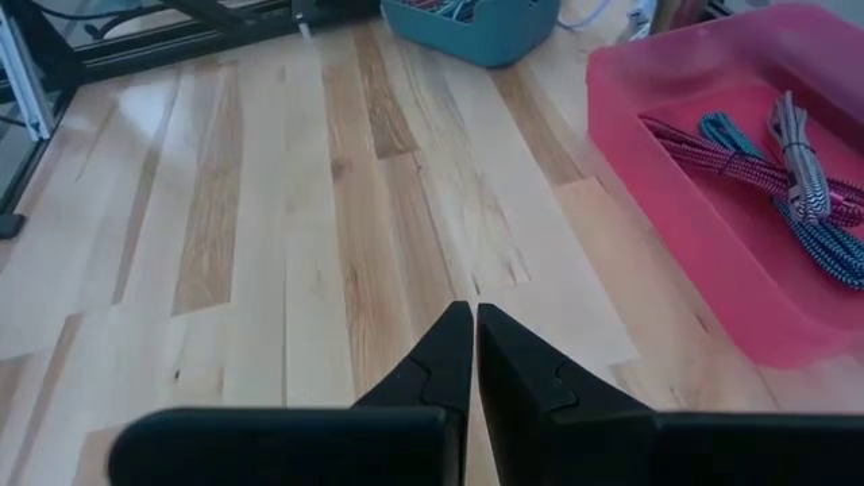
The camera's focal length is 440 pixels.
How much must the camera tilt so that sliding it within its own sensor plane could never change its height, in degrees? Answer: 38°
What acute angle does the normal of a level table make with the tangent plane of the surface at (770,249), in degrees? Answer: 89°
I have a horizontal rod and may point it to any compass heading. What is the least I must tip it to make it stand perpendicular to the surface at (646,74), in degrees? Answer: 5°
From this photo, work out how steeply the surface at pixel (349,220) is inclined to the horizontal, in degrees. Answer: 0°
